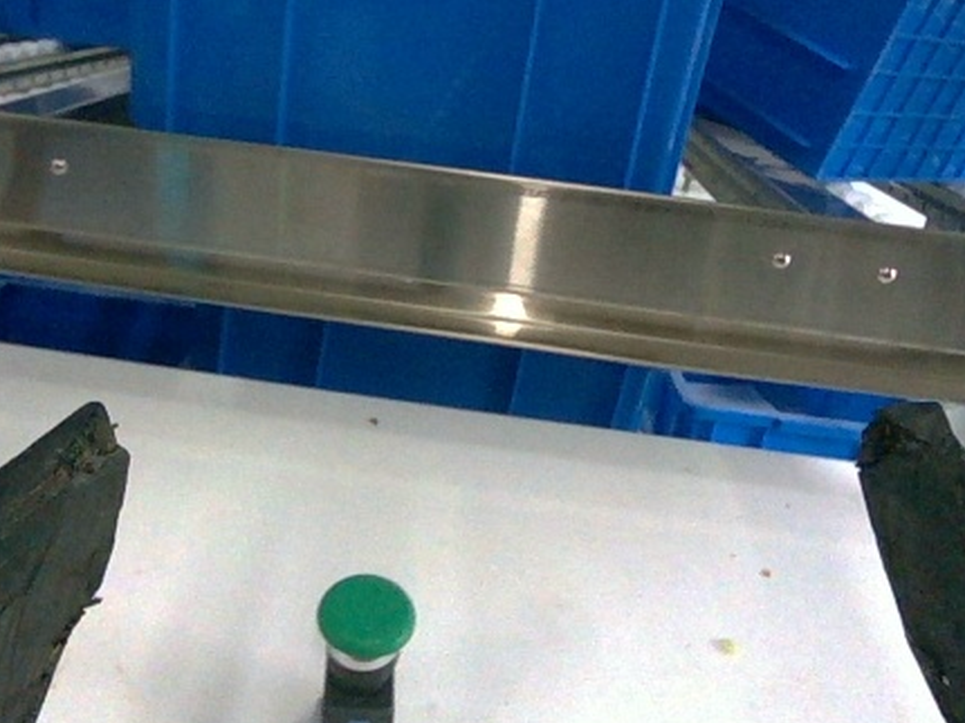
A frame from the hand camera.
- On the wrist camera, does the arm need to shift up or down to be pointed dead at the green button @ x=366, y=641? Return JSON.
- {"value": "down"}
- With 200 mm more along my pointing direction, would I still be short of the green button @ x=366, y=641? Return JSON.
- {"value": false}
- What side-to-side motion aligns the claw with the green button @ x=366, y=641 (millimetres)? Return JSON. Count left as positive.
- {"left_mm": 27}
